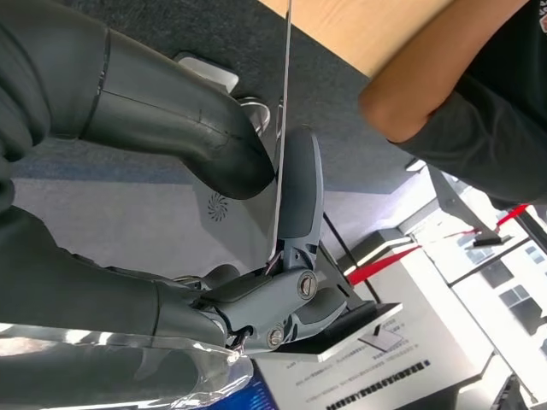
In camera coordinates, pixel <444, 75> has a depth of 478 millimeters.
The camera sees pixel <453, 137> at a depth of 505 millimeters.
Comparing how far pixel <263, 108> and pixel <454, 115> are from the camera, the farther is pixel <263, 108>.
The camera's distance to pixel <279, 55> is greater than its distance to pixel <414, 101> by 918 millimeters.
